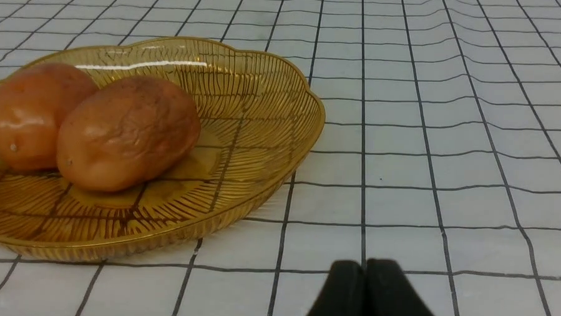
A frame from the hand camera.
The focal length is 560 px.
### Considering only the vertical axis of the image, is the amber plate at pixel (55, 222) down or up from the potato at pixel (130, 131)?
Down

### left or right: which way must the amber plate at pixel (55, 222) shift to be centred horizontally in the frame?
Right

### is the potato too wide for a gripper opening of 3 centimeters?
Yes

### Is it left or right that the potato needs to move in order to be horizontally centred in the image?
Right

